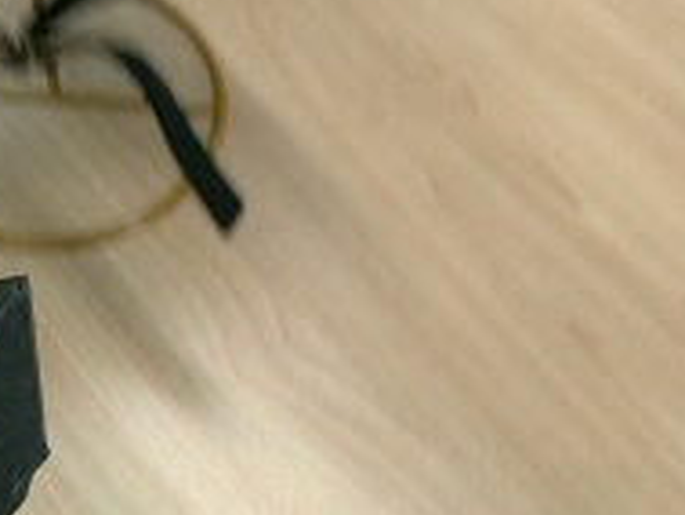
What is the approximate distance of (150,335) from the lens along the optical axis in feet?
1.04

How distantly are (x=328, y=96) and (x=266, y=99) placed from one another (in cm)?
3.1

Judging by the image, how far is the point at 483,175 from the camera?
1.270 feet

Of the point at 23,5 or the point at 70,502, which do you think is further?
the point at 23,5

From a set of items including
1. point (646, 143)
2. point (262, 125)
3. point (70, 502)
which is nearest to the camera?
point (70, 502)

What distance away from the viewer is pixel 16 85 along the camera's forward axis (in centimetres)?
35.6

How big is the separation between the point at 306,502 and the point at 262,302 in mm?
84

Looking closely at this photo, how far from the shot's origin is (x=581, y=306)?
364 mm

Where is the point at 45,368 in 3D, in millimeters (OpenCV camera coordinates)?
(-117, 43, 303)

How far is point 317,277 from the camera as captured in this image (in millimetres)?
344

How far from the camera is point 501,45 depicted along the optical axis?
0.43m

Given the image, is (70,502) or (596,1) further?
(596,1)

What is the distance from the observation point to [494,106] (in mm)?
408

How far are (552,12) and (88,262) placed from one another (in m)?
0.29

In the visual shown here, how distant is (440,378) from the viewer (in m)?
0.33

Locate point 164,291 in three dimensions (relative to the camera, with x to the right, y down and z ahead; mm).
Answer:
(-75, 14, 327)

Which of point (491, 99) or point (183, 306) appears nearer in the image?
point (183, 306)

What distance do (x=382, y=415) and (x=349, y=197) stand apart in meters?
0.10

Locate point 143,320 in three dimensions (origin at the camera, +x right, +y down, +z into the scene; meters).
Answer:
(-0.082, 0.026, 0.320)

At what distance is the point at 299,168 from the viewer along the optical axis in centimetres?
36.9

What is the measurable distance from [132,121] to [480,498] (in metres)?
0.22

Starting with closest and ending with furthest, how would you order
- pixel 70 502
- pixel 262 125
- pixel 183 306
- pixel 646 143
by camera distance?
pixel 70 502 < pixel 183 306 < pixel 262 125 < pixel 646 143

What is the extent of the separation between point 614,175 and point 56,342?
278mm
